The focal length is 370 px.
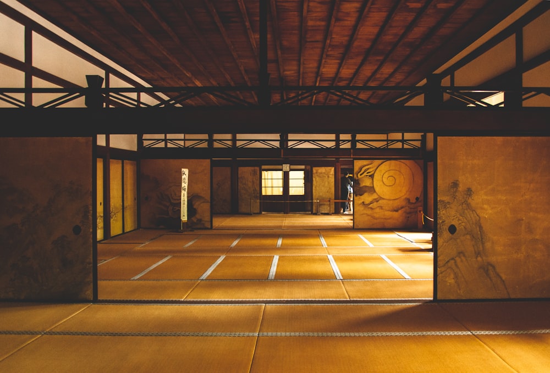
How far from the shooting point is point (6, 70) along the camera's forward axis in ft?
19.9

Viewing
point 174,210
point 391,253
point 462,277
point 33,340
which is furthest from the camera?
point 174,210

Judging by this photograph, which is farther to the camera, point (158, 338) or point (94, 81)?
point (94, 81)

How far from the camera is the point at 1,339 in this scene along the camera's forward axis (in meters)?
3.81

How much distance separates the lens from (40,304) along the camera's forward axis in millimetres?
4902

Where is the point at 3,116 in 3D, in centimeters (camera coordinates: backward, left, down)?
(-513, 374, -97)

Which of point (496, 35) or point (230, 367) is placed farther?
point (496, 35)

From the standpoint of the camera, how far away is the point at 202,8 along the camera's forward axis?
251 inches

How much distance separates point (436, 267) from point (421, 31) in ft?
15.4

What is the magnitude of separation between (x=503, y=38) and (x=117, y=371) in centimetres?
755

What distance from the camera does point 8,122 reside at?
16.9 ft

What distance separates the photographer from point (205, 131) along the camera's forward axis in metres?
5.58

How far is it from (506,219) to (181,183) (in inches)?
371

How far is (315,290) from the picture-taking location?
5414mm

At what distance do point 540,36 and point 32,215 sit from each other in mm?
7727

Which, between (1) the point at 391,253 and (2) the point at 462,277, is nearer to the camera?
(2) the point at 462,277

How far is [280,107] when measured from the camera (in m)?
5.38

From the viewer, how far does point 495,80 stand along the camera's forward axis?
22.2 ft

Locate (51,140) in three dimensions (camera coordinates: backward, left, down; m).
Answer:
(-5.03, 3.01, -0.62)

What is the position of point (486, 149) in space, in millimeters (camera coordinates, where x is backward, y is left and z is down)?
(-4949, -2807, -496)

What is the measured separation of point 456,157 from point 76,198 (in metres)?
5.11

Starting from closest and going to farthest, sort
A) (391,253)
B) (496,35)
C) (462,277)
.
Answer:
1. (462,277)
2. (496,35)
3. (391,253)

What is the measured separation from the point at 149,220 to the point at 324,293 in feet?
27.8
